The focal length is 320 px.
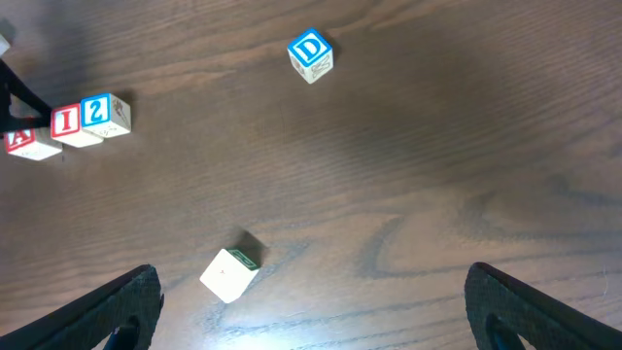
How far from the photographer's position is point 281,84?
30.5cm

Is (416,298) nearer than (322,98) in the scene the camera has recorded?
Yes

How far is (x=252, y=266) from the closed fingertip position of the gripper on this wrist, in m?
0.175

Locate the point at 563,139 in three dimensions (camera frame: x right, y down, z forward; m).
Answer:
(0.216, -0.029, 0.264)

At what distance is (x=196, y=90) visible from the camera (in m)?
0.315

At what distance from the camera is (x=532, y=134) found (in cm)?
26.8

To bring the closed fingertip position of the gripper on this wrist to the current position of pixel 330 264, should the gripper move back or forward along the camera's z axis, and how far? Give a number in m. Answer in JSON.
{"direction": "forward", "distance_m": 0.170}

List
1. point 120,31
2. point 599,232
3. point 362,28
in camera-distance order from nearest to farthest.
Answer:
point 599,232, point 362,28, point 120,31

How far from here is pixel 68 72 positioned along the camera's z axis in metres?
0.339

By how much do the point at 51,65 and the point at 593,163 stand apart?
535 mm

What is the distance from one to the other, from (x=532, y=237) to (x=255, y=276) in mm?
229

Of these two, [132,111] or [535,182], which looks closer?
[535,182]

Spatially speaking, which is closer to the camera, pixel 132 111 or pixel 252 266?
pixel 252 266

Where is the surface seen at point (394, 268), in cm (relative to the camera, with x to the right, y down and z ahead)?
(7.1, 7.8, 25.9)

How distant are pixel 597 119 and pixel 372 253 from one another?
0.221 m

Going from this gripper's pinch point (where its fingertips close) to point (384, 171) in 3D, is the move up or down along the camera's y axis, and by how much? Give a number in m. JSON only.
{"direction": "up", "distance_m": 0.037}

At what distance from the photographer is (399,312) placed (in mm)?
252

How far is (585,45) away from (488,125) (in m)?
0.115

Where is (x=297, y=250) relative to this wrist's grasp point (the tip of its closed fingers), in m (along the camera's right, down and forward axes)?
(-0.009, 0.031, 0.176)

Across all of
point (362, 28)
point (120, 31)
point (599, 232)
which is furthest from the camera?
point (120, 31)

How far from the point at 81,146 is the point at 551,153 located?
1.423ft

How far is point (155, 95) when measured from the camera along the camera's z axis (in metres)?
0.319

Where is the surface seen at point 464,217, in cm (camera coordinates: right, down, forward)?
(12.9, 3.6, 26.1)

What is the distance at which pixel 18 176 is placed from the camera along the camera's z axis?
0.319 metres

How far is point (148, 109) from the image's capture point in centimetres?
31.7

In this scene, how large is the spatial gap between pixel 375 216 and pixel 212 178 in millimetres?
152

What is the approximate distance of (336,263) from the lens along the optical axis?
26.5cm
